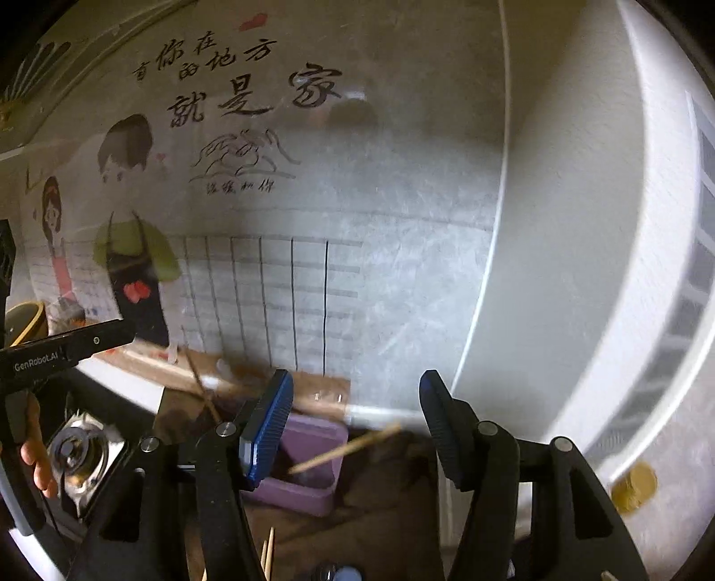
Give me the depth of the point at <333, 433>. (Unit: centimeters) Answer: 29.3 cm
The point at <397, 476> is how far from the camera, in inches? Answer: 12.9 in
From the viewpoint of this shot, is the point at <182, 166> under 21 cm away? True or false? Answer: false
